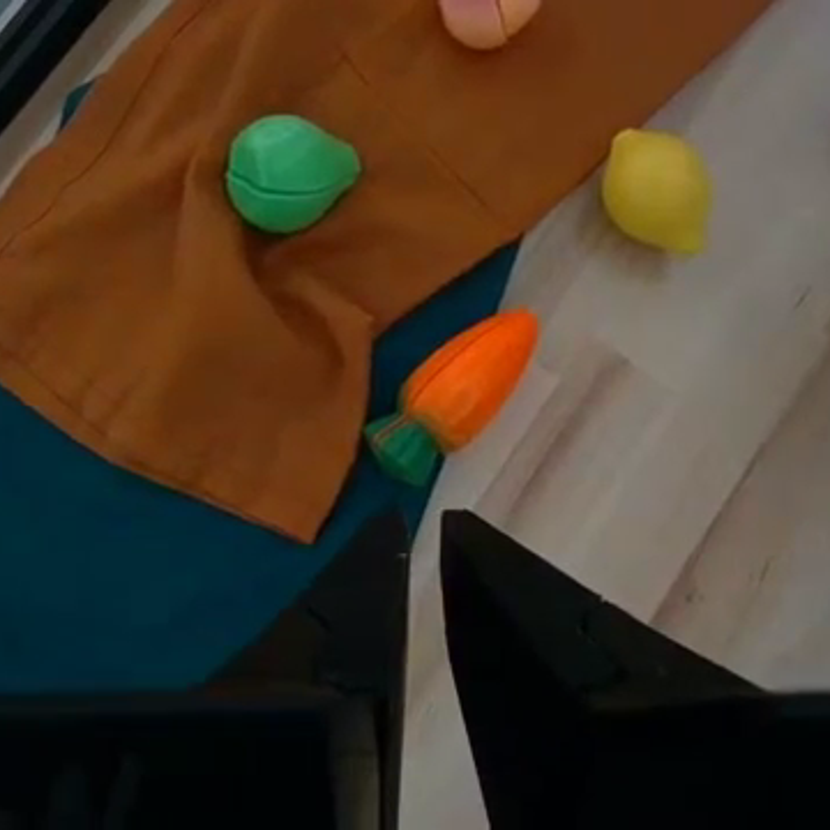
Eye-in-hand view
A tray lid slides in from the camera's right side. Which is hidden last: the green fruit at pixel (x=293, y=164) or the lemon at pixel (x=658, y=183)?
the green fruit
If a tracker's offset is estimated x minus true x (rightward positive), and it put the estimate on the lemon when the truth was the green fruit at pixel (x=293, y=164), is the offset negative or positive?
positive
